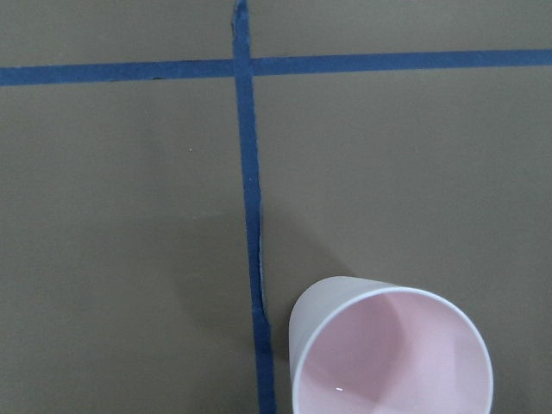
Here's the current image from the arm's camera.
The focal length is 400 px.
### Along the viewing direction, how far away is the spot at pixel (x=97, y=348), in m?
0.218 metres.

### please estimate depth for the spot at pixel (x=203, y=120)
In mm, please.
224 millimetres.

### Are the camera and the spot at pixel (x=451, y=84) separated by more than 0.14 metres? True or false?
True.

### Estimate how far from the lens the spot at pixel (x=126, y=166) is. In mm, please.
219 millimetres.

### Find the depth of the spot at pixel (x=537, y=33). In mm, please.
243 millimetres.

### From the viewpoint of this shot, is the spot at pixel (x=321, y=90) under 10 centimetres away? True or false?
False.

